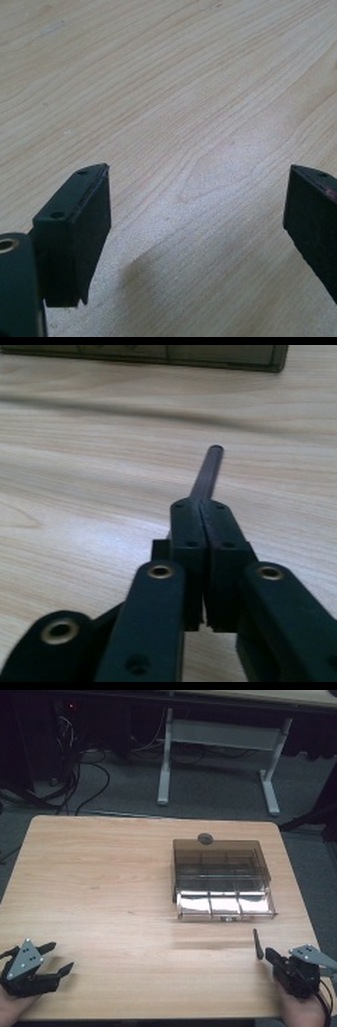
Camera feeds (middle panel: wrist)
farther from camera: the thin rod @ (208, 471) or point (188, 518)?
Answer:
The thin rod @ (208, 471).
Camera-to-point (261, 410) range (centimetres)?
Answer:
18.5cm.
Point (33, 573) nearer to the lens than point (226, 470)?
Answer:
Yes.
